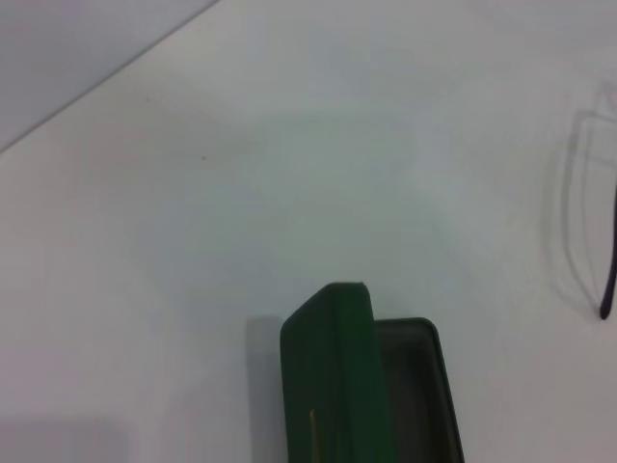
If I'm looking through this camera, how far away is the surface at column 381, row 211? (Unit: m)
The depth is 0.333 m.

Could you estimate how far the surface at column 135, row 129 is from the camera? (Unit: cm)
The surface at column 135, row 129 sits about 33.6 cm away.

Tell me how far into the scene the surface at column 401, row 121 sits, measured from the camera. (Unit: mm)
Looks like 360 mm.

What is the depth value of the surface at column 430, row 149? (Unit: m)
Maybe 0.354 m.

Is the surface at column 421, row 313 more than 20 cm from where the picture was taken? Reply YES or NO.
YES

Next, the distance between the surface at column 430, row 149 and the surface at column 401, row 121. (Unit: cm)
About 2.6 cm, straight-line.

